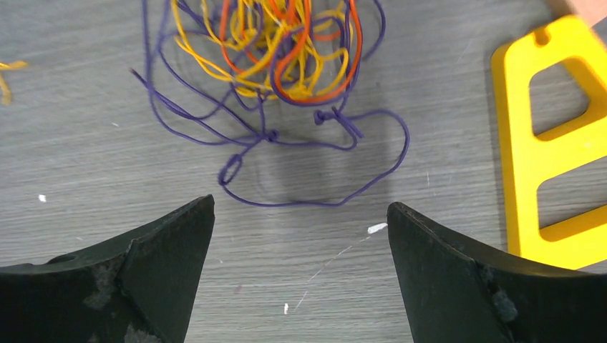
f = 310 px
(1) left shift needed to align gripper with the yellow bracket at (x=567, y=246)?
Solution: no
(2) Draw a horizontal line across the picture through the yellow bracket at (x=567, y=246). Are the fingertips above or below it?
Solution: above
